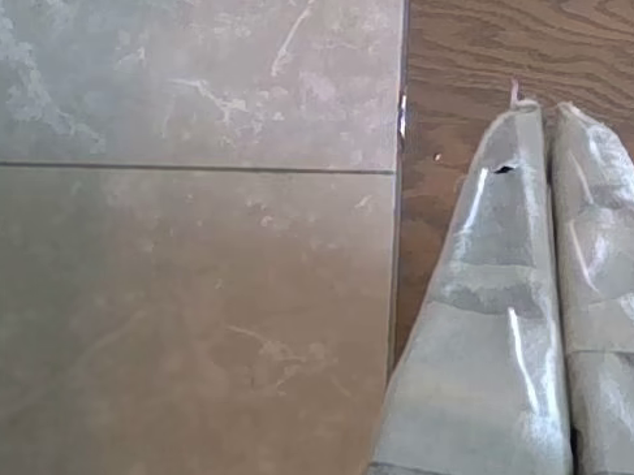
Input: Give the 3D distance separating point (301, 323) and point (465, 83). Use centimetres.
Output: approximately 22.4cm
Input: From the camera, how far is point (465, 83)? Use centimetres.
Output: approximately 65.0cm
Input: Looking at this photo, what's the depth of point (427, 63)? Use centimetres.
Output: approximately 65.7cm
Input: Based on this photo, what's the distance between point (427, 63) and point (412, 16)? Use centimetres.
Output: approximately 4.2cm
